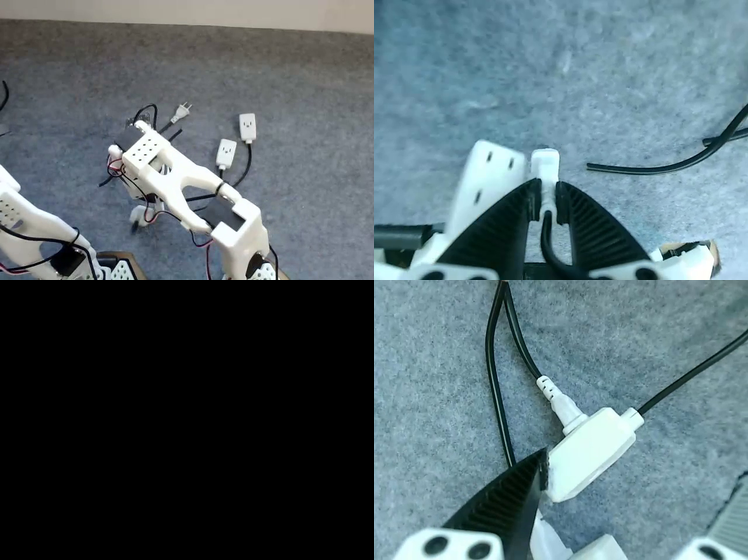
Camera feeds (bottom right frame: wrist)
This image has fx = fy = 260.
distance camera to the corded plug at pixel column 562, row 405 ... 15.3 cm.
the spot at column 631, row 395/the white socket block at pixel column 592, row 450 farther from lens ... The spot at column 631, row 395.
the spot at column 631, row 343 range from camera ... 16.6 cm.
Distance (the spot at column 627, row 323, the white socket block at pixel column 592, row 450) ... 8.9 cm.
